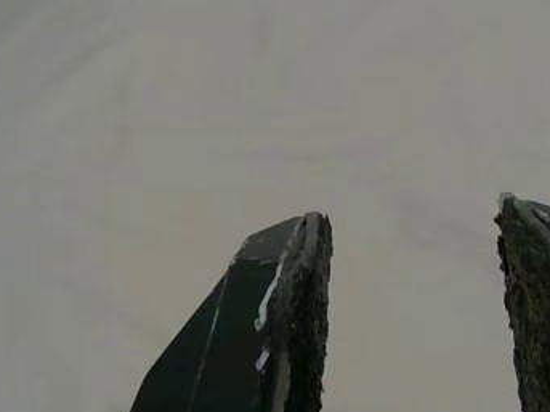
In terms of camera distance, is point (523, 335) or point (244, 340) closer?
point (244, 340)

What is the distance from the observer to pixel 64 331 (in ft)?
1.313

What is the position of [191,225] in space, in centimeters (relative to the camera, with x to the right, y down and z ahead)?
(-5.2, 1.2, 42.7)

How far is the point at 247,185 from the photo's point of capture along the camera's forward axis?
1.438 ft

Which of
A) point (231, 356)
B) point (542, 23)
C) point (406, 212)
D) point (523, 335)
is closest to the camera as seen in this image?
point (231, 356)

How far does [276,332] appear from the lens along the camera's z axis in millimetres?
72

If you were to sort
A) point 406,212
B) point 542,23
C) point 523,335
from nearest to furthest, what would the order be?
point 523,335, point 406,212, point 542,23

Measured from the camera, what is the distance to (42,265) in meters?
0.428

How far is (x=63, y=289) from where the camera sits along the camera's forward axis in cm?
41.6

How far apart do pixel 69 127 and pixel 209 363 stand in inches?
17.66

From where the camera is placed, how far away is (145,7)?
1.840 feet

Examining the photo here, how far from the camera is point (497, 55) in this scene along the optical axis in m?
0.476

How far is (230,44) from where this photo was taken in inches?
20.42

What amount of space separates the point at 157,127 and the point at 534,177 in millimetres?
263

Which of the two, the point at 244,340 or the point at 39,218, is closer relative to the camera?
the point at 244,340

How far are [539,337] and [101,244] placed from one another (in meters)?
0.374

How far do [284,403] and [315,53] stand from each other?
17.92 inches

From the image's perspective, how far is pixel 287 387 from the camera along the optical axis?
68mm

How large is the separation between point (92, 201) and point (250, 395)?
1.323 ft

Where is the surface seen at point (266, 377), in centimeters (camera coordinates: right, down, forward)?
(-0.1, 1.7, 6.7)

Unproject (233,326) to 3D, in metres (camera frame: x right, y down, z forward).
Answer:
(-0.004, 0.013, 0.073)

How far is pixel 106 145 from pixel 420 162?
220 millimetres
